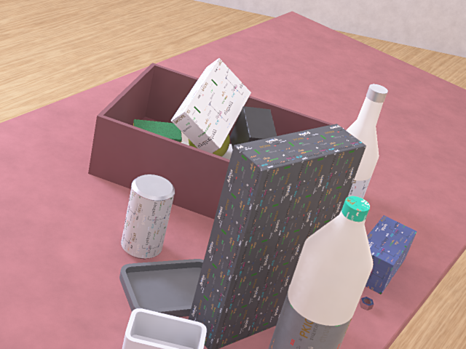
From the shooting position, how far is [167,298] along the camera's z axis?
46.96 inches

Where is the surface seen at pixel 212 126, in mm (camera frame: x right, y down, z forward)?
(-36, -82, 1384)

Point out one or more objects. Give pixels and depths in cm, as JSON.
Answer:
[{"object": "bottle", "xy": [327, 283], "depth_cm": 95.6}, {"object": "box", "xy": [387, 251], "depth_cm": 131.4}]

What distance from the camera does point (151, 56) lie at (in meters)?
3.755

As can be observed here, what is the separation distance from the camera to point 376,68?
2126 millimetres

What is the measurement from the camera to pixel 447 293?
8.927 feet

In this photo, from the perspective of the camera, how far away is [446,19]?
4.559 metres

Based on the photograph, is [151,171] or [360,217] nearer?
[360,217]

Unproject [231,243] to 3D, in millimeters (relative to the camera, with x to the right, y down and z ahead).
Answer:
(-2, 89, 1038)

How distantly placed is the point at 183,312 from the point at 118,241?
0.188 m

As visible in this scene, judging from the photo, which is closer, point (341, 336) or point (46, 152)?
point (341, 336)

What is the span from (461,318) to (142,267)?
66.49 inches

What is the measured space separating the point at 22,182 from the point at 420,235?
2.387ft

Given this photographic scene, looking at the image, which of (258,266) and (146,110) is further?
(146,110)

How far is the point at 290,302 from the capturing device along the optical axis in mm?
1008

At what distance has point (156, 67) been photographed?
1.572 m

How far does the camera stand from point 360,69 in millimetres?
2097

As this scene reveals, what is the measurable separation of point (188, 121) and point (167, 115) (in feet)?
0.866
